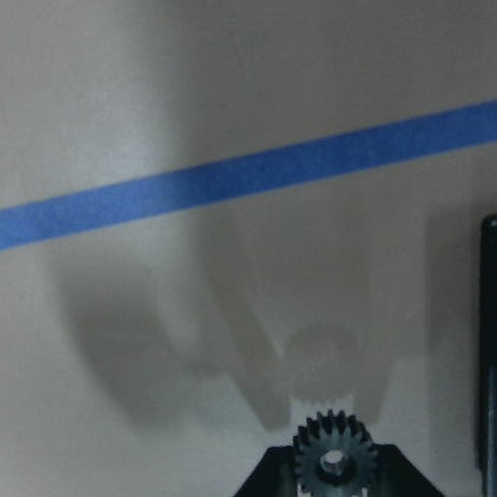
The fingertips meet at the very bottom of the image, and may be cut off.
Input: What's the planar correction from the current tool axis to the small black gear? Roughly is fine.
Output: 3 millimeters left, 6 millimeters up
Input: distance from camera to the small black gear? Roughly is fine.
Output: about 149 millimeters
